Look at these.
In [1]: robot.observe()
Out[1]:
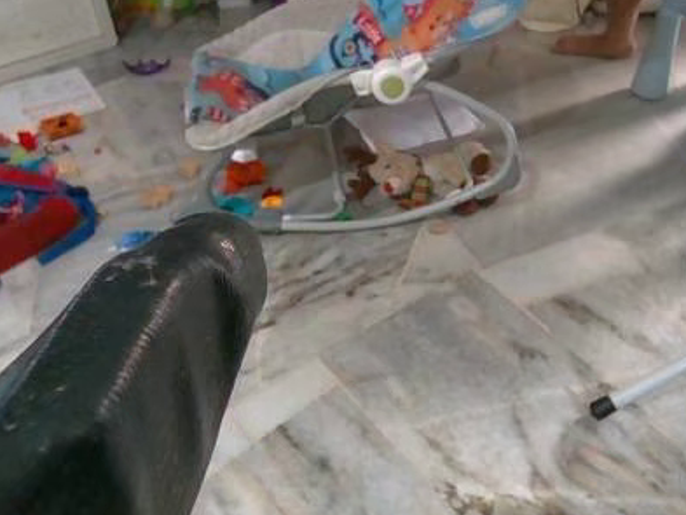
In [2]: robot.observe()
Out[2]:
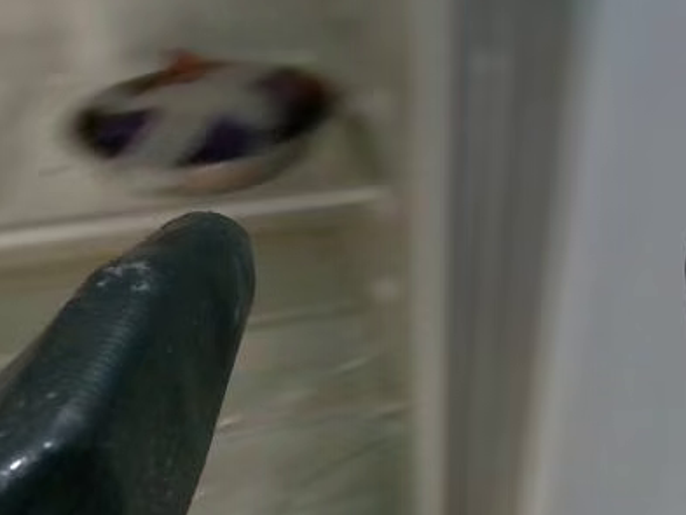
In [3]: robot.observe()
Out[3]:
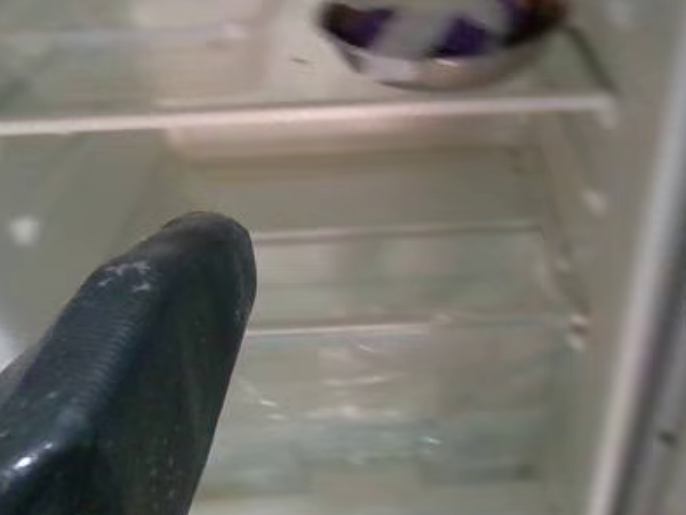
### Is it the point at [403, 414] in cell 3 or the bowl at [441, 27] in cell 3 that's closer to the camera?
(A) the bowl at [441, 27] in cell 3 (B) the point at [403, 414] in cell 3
(A) the bowl at [441, 27] in cell 3

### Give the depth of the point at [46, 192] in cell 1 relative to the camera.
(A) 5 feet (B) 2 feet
(A) 5 feet

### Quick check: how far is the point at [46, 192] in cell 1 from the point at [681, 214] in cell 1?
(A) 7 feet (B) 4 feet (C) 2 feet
(B) 4 feet

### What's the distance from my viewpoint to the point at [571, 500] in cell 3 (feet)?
2 feet

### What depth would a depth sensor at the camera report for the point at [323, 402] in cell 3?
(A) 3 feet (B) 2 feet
(B) 2 feet

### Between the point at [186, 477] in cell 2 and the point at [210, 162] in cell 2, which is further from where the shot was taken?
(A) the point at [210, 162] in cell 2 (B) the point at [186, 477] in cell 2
(A) the point at [210, 162] in cell 2

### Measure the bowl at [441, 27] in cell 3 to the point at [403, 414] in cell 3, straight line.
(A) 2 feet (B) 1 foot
(B) 1 foot

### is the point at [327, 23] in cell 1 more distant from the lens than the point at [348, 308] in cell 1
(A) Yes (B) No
(A) Yes

